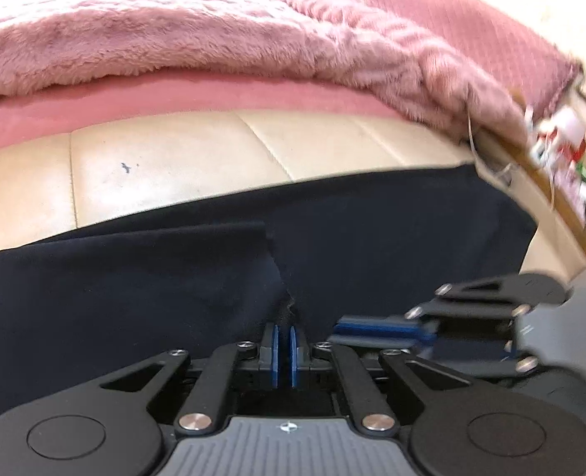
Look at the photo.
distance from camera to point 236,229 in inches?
8 inches
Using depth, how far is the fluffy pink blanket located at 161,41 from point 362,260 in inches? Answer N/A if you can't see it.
14 inches
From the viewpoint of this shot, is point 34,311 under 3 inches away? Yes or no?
no
